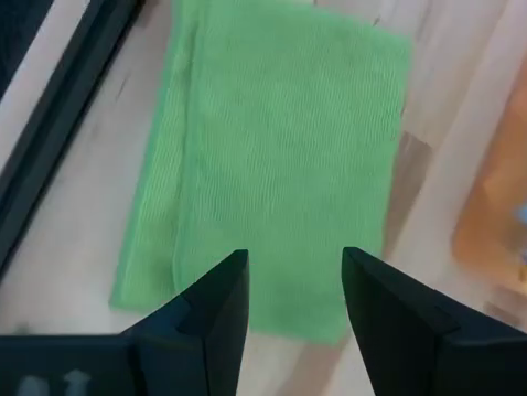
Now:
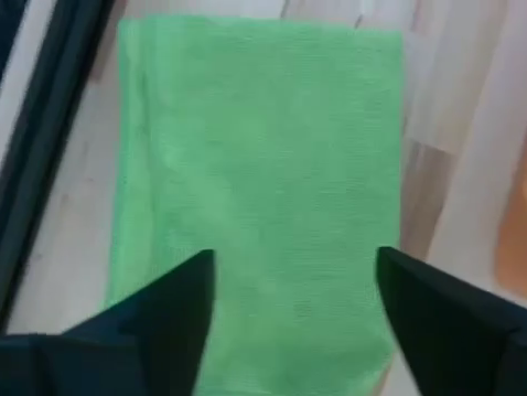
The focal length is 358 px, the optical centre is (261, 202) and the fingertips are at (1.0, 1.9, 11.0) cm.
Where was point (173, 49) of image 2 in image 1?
[225, 12]
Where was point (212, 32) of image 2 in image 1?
[260, 7]
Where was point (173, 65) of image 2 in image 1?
[222, 26]
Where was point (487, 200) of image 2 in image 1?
[454, 189]
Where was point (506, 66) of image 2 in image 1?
[484, 83]
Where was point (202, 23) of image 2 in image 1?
out of view
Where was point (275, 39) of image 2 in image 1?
[309, 22]
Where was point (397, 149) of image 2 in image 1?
[392, 140]
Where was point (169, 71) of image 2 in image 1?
[217, 30]
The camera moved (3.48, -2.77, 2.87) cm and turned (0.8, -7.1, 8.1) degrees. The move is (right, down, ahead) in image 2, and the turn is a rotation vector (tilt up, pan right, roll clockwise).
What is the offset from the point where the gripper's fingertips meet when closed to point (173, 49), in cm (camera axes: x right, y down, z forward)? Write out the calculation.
Same point in image 1: (225, 12)
Lens distortion: small
With the camera's turn undone = (225, 12) rotated by (-0.8, 7.1, -8.1) degrees = (244, 24)
Shift in x = 244 − 173 = 71 px
Pixels from centre = 244 − 261 = -17 px
Depth = (focal length × move right − pixels from centre × move ahead) / shift = (358 × 3.48 − (-17) × 2.87) / 71 = (1245.84 − (-48.79)) / 71 = 1294.63 / 71 = 18.2 cm
Right of the camera = (x − centre x) × depth / focal length = (173 − 261) × 18.2 / 358 = -4.5 cm
Down from the camera = (y − centre y) × depth / focal length = (49 − 202) × 18.2 / 358 = -7.8 cm
From the fingertips = (right, down, depth) − fingertips = (-4.5, -7.8, 18.2) − (1.0, 1.9, 11.0) = (-5.5, -9.7, 7.2) cm
If I closed now, would that point be between the fingertips? no
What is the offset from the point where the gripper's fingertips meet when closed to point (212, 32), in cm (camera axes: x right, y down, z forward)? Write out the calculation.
Same point in image 1: (260, 7)
Lens distortion: small
With the camera's turn undone = (260, 7) rotated by (-0.8, 7.1, -8.1) degrees = (277, 12)
Shift in x = 277 − 212 = 65 px
Pixels from centre = 277 − 261 = 16 px
Depth = (focal length × move right − pixels from centre × move ahead) / shift = (358 × 3.48 − 16 × 2.87) / 65 = (1245.84 − 45.92) / 65 = 1199.92 / 65 = 18.5 cm
Right of the camera = (x − centre x) × depth / focal length = (212 − 261) × 18.5 / 358 = -2.5 cm
Down from the camera = (y − centre y) × depth / focal length = (32 − 202) × 18.5 / 358 = -8.8 cm
From the fingertips = (right, down, depth) − fingertips = (-2.5, -8.8, 18.5) − (1.0, 1.9, 11.0) = (-3.5, -10.7, 7.5) cm
If I closed now, would that point be between the fingertips? no
